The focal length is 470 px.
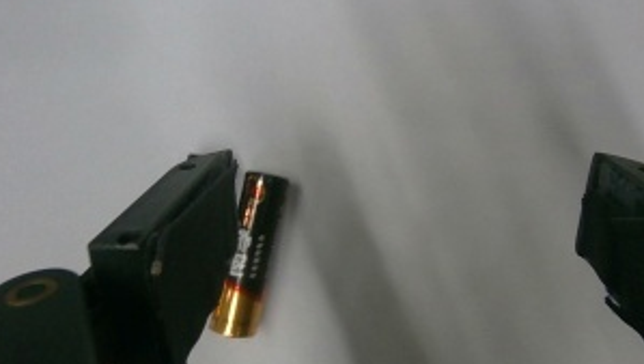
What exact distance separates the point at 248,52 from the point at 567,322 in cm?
14.2

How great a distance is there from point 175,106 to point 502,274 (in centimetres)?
12.5

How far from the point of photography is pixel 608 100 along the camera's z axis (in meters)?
0.159

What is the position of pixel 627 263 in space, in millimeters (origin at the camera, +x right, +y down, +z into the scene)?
(53, 14, 78)

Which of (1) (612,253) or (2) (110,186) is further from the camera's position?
(2) (110,186)

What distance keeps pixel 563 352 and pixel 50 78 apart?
196 mm

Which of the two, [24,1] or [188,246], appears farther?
[24,1]

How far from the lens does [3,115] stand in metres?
0.164

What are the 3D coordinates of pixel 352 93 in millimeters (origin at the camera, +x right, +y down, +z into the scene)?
(11, -31, 162)

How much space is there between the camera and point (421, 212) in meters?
0.158

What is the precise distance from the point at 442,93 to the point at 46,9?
0.463 feet

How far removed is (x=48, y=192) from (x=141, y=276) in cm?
11.4

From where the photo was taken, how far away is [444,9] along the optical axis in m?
0.164

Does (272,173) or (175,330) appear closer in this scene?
(175,330)

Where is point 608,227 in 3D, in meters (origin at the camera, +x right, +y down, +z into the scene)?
(0.053, 0.009, 0.083)

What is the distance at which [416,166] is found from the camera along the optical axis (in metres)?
0.159

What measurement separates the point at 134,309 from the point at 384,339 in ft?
0.339

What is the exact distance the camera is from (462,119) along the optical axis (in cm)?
16.0

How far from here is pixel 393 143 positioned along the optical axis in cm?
16.0

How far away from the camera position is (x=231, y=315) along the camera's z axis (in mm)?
146

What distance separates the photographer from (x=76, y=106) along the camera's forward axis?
0.163m
